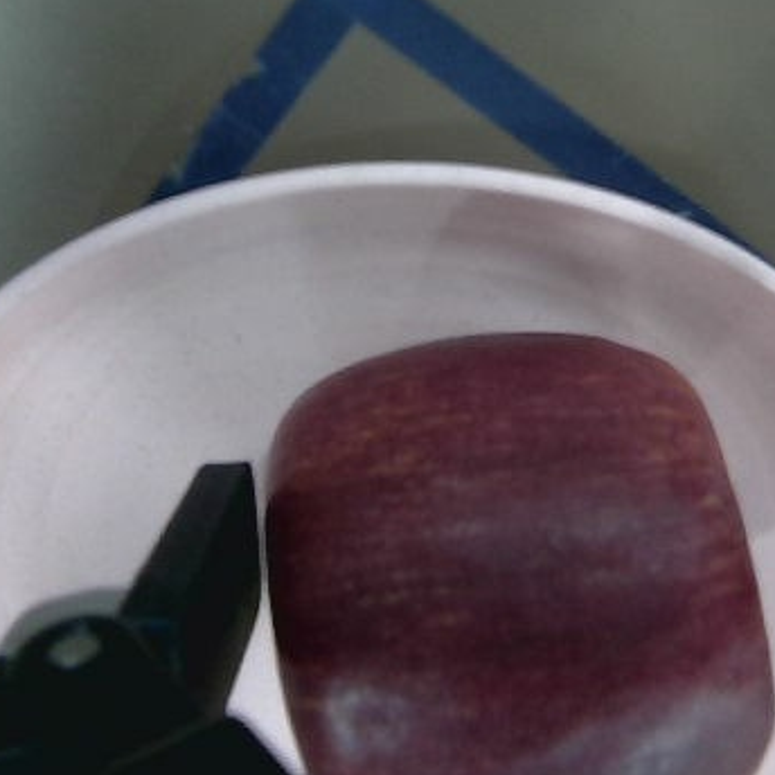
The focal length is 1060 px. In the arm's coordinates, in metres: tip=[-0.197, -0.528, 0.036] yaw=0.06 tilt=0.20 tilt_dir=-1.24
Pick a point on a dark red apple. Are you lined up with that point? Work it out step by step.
Dark red apple: at (512, 582)
Where the gripper would land: (569, 495)
Error right in the picture ≈ -0.011 m
Error up in the picture ≈ 0.007 m, after correcting for the viewing angle (in raw pixels, the point is below the landing spot)
Picture right, in the arm's axes = (cos(yaw), sin(yaw)) = (cos(0.06), sin(0.06)) = (0.998, 0.060)
Picture up, in the arm's axes = (-sin(yaw), cos(yaw)) = (-0.060, 0.998)
Move = error right × picture right + error up × picture up = -0.011 × (0.998, 0.060) + 0.007 × (-0.060, 0.998) = (-0.011, 0.006) m
Target = tip + move = (-0.197, -0.528) + (-0.011, 0.006) = (-0.208, -0.522) m
Distance to move = √((-0.011)² + 0.006²) = 0.013 m
Lined up (within 0.02 m)? 0.013 < 0.02, so yes
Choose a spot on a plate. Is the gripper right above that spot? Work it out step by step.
Plate: at (147, 354)
Where the gripper would land: (569, 495)
Error right in the picture ≈ -0.072 m
Error up in the picture ≈ 0.007 m
Picture right, in the arm's axes = (cos(yaw), sin(yaw)) = (cos(0.06), sin(0.06)) = (0.998, 0.060)
Picture up, in the arm's axes = (-sin(yaw), cos(yaw)) = (-0.060, 0.998)
Move = error right × picture right + error up × picture up = -0.072 × (0.998, 0.060) + 0.007 × (-0.060, 0.998) = (-0.072, 0.003) m
Target = tip + move = (-0.197, -0.528) + (-0.072, 0.003) = (-0.269, -0.525) m
Distance to move = √((-0.072)² + 0.003²) = 0.072 m
Lined up (within 0.02 m)? 0.072 ≥ 0.02, so no
